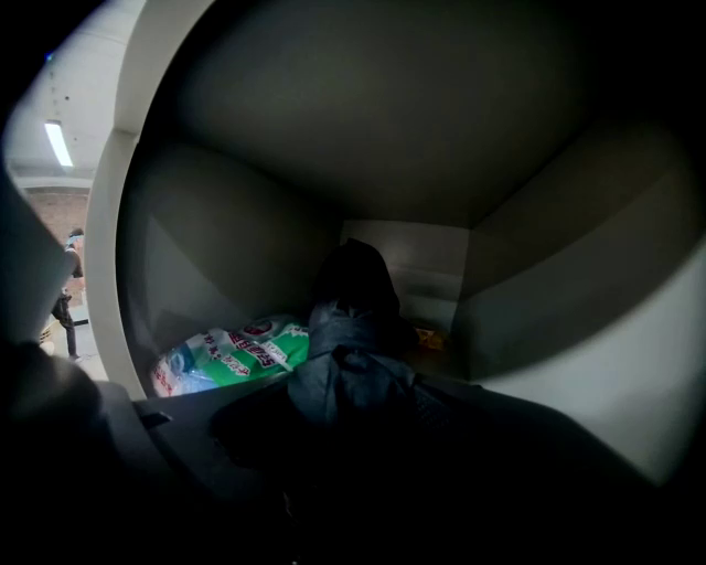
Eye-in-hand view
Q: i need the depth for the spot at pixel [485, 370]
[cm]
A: about 15.0 centimeters
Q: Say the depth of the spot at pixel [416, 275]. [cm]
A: about 33.2 centimeters
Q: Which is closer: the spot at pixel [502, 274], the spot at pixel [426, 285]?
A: the spot at pixel [502, 274]
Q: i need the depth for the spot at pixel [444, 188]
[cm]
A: about 17.0 centimeters
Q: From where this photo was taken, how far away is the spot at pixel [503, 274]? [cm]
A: about 15.6 centimeters
